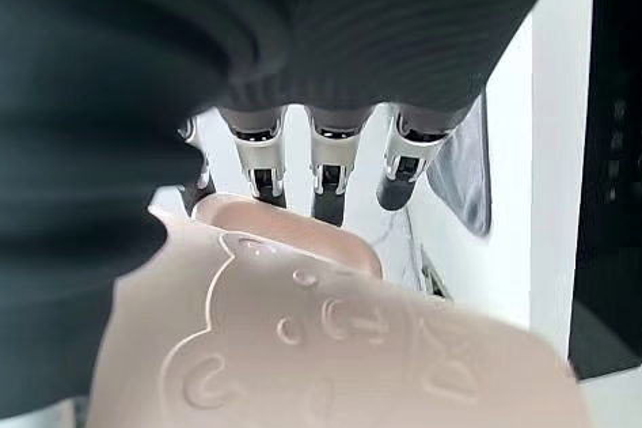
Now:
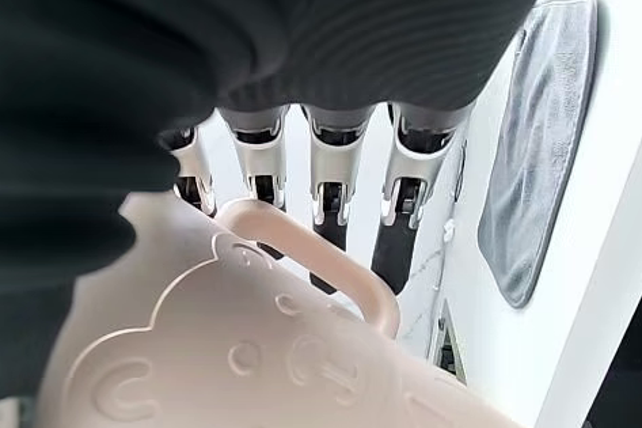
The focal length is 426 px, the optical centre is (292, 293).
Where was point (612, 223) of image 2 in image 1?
[533, 135]
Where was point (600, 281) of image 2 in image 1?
[541, 189]
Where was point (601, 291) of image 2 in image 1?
[545, 197]
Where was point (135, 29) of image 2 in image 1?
on the gripper
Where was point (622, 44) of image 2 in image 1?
out of view
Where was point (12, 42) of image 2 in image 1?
on the gripper
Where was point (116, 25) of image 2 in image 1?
on the gripper
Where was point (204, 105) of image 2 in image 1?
on the gripper
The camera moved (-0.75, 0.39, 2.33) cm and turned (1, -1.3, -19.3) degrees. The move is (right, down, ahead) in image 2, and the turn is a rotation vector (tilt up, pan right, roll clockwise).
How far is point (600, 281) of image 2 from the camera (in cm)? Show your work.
Same point in image 1: (541, 189)
Lens distortion: small
With the camera's turn undone = (541, 189) rotated by (-1, 1.3, 19.3) degrees = (573, 286)
Disparity in x = 573 − 600 = -27 px
Pixels from centre = 573 − 292 = 281 px
Depth = (focal length × move right − pixels from centre × move ahead) ÷ disparity = (426 × (-0.75) − 281 × 2.33) ÷ (-27) = (-319.5 − 654.73) ÷ (-27) = -974.23 ÷ (-27) = 36.1 cm
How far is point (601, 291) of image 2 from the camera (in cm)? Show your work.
Same point in image 1: (545, 197)
Lens distortion: small
With the camera's turn undone = (545, 197) rotated by (-1, 1.3, 19.3) degrees = (574, 295)
Disparity in x = 574 − 601 = -27 px
Pixels from centre = 574 − 292 = 282 px
Depth = (focal length × move right − pixels from centre × move ahead) ÷ disparity = (426 × (-0.75) − 282 × 2.33) ÷ (-27) = (-319.5 − 657.06) ÷ (-27) = -976.56 ÷ (-27) = 36.2 cm
